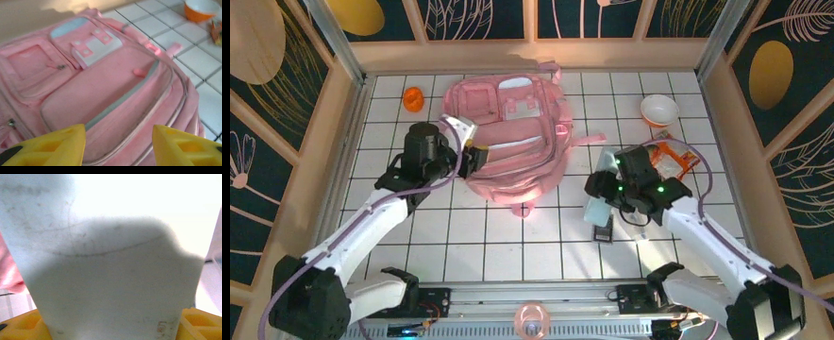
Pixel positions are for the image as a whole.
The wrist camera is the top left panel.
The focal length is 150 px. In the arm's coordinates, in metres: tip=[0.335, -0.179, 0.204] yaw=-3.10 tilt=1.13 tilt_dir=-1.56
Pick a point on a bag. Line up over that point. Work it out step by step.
Bag: at (109, 86)
Where the gripper would land: (112, 163)
Gap right in the picture ≈ -0.008 m
Gap up in the picture ≈ 0.130 m
Picture right, in the arm's axes = (cos(yaw), sin(yaw)) = (cos(-3.10), sin(-3.10)) = (-0.999, -0.042)
Picture up, in the arm's axes = (-sin(yaw), cos(yaw)) = (0.042, -0.999)
Move = gap right × picture right + gap up × picture up = -0.008 × (-0.999, -0.042) + 0.130 × (0.042, -0.999) = (0.013, -0.130) m
Goal = tip + move = (0.335, -0.179) + (0.013, -0.130) = (0.348, -0.309) m
Distance to move = √(0.013² + (-0.130)²) = 0.131 m
Already lined up (within 0.02 m)? 0.131 ≥ 0.02, so no
